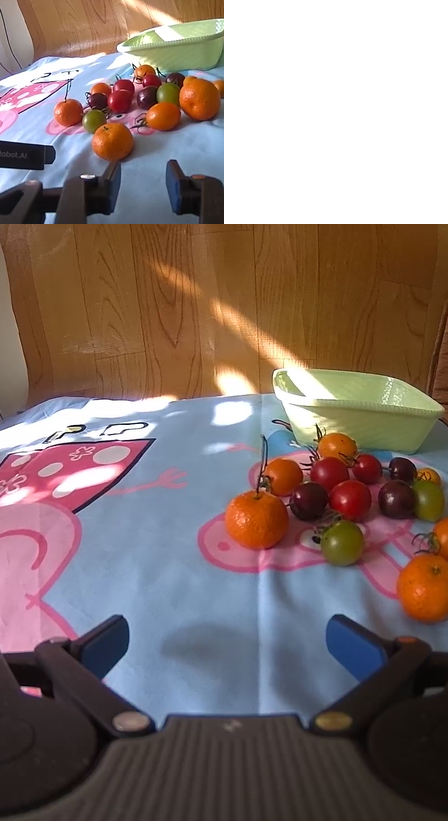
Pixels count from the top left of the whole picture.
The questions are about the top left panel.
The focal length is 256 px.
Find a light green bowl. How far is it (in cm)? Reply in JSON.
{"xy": [179, 49], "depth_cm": 32.9}
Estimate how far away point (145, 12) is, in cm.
54.5
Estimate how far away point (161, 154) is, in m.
0.207
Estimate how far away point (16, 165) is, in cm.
15.0
